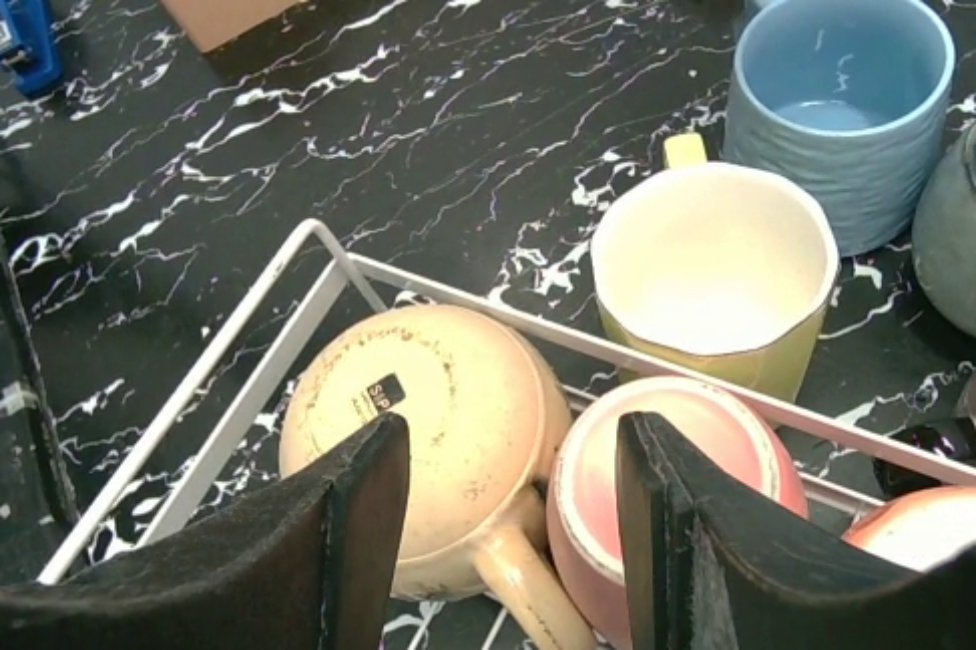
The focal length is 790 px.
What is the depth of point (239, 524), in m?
0.088
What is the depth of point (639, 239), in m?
0.285
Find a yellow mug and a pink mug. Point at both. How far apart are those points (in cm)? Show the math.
Yellow mug: at (715, 269), depth: about 28.2 cm
Pink mug: at (585, 520), depth: about 20.1 cm
Difference across the image: about 8.6 cm
Depth difference = 28.2 - 20.1 = 8.1 cm
Total distance = sqrt(difference across the image^2 + depth difference^2) = sqrt(8.6^2 + 8.1^2) = 11.8 cm
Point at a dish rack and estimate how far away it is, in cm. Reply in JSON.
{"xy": [474, 299], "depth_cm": 28.6}
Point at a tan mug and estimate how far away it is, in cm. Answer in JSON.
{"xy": [424, 430], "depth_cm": 23.7}
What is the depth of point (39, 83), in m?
0.569
